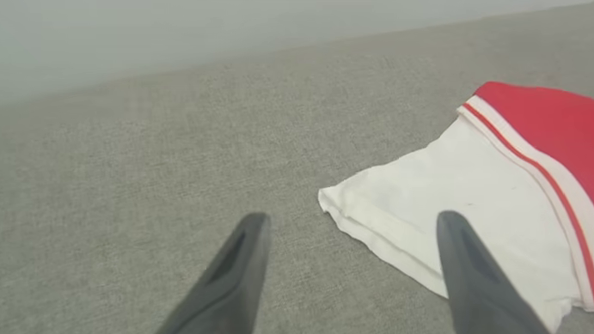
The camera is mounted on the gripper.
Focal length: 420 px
Pick the farther one: point (468, 148) or point (52, 304).
point (468, 148)
Pick the farther one: point (591, 33) or point (376, 220).
point (591, 33)
Pick the farther one: point (143, 319) or point (216, 215).
point (216, 215)
Compute the depth of point (200, 216) in camera coordinates.
9.6 in
Point (52, 304) is how far from point (216, 215)?
3.4 in
